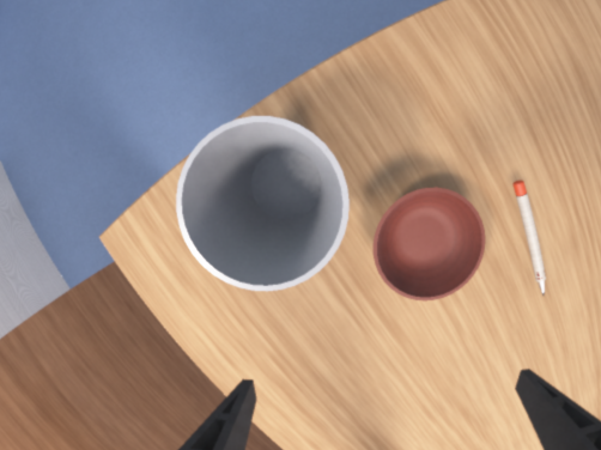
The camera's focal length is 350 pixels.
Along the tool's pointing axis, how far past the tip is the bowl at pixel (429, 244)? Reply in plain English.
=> Still 18.7 centimetres.
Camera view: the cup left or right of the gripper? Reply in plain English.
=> Pretty sure it's left.
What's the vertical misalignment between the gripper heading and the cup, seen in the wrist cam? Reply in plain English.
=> Estimate: 2.7 centimetres up.
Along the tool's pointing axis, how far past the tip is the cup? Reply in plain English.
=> Roughly 18.3 centimetres ahead of the tips.
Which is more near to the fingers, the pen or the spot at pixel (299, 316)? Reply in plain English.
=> That would be the spot at pixel (299, 316).
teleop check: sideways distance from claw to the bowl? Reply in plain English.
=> It comes to 5.6 centimetres right.
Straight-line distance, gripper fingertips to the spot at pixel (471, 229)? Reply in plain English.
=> My estimate: 19.6 centimetres.
